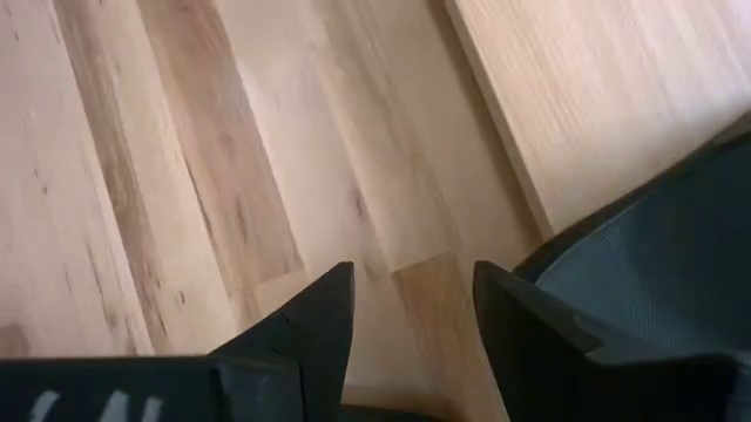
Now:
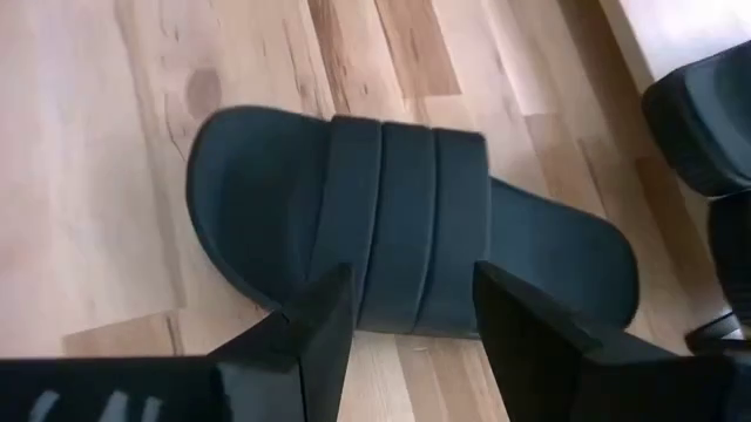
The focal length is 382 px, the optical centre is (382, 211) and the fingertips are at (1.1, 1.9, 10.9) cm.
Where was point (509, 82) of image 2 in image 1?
[374, 230]
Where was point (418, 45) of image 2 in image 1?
[246, 216]
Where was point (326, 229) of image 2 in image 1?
out of view
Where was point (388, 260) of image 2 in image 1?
out of view
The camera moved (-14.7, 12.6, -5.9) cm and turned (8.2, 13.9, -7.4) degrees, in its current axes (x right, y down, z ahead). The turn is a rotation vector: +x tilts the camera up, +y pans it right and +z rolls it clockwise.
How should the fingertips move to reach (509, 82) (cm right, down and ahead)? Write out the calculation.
Match in image 1: (374, 230)
Lens distortion: small
Without the rotation = (374, 230) rotated by (-8.2, -13.9, 7.4) degrees = (272, 280)
Disparity in x = 272 - 509 = -237 px
Pixels from centre = 272 - 382 = -110 px
Depth = (focal length * move right - pixels from centre * move ahead) / disparity = (382 * (-14.7) - (-110) * (-5.9)) / (-237) = (-5615.4 - 649) / (-237) = -6264.4 / (-237) = 26.4 cm
Right of the camera = (x - centre x) * depth / focal length = (509 - 382) * 26.4 / 382 = 8.8 cm
Down from the camera = (y - centre y) * depth / focal length = (82 - 211) * 26.4 / 382 = -8.9 cm
From the fingertips = (right, down, depth) - fingertips = (8.8, -8.9, 26.4) - (1.1, 1.9, 10.9) = (7.7, -10.8, 15.5) cm
Would the fingertips close on that exact spot? no
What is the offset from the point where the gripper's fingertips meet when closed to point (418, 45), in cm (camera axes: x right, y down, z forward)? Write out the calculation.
Match in image 1: (246, 216)
Lens distortion: small
Without the rotation = (246, 216) rotated by (-8.2, -13.9, 7.4) degrees = (124, 249)
Disparity in x = 124 - 418 = -294 px
Pixels from centre = 124 - 382 = -258 px
Depth = (focal length * move right - pixels from centre * move ahead) / disparity = (382 * (-14.7) - (-258) * (-5.9)) / (-294) = (-5615.4 - 1522.2) / (-294) = -7137.6 / (-294) = 24.3 cm
Right of the camera = (x - centre x) * depth / focal length = (418 - 382) * 24.3 / 382 = 2.3 cm
Down from the camera = (y - centre y) * depth / focal length = (45 - 211) * 24.3 / 382 = -10.6 cm
From the fingertips = (right, down, depth) - fingertips = (2.3, -10.6, 24.3) - (1.1, 1.9, 10.9) = (1.2, -12.5, 13.4) cm
Would the fingertips close on that exact spot? no
